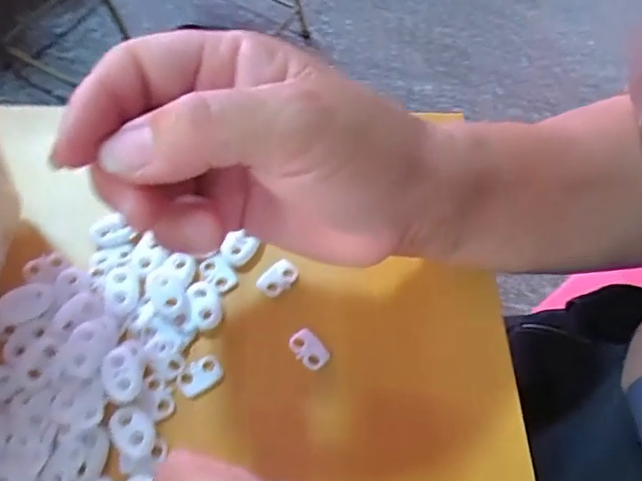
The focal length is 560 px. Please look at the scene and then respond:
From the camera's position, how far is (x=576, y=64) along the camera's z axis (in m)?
1.127

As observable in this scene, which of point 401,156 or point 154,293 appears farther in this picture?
point 154,293

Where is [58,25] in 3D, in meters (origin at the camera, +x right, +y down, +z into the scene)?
(-0.565, -0.462, 1.215)

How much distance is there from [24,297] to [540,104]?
3.348 feet

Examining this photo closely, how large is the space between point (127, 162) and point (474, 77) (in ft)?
3.430

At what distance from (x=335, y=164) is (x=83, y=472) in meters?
0.154

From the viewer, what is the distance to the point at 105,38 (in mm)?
1108

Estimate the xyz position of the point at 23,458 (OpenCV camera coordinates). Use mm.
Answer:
(-110, 81, 209)

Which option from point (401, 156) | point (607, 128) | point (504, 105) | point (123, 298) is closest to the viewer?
point (401, 156)

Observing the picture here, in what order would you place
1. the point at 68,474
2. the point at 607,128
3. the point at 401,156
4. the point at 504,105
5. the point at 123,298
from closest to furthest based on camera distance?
the point at 401,156 → the point at 68,474 → the point at 123,298 → the point at 607,128 → the point at 504,105

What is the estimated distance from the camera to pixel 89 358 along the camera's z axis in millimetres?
227

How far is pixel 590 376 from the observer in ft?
1.002

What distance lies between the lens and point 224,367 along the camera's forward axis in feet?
0.790

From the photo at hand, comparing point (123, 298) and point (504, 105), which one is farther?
point (504, 105)

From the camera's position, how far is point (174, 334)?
9.61 inches

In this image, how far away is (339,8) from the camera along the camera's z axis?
1.195 meters

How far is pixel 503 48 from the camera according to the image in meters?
1.161

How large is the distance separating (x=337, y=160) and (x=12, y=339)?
0.167 metres

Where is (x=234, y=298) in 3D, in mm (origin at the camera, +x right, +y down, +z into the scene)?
(-40, 27, 260)

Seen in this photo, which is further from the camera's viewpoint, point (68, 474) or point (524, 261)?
point (524, 261)

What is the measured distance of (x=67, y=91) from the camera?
3.436ft

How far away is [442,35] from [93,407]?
1084mm

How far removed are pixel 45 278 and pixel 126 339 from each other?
51mm
